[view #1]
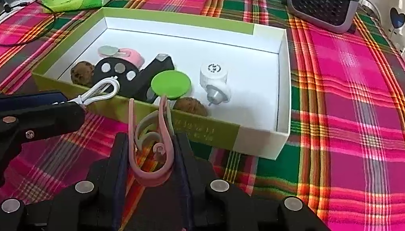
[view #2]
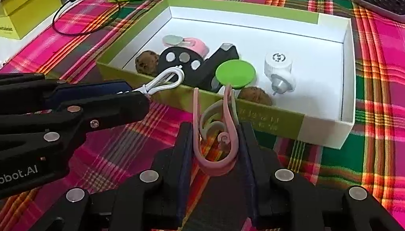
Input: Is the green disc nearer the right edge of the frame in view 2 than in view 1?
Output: Yes.
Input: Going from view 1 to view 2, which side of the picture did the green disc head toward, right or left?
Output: Right.
